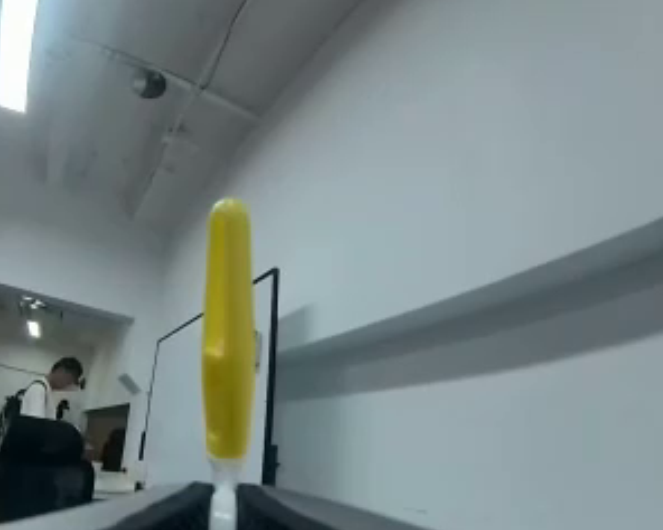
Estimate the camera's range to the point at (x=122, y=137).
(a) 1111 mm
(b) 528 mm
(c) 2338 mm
(c) 2338 mm

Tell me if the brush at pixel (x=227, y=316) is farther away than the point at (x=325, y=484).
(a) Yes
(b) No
(b) No

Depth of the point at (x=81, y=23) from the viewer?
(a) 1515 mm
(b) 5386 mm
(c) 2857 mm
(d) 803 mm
(a) 1515 mm

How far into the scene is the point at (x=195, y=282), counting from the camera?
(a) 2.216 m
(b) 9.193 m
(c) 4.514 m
(a) 2.216 m

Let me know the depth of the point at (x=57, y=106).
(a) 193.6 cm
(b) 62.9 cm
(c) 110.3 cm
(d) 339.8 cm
(a) 193.6 cm

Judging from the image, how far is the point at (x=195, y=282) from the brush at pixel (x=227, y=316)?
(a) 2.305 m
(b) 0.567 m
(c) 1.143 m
(a) 2.305 m

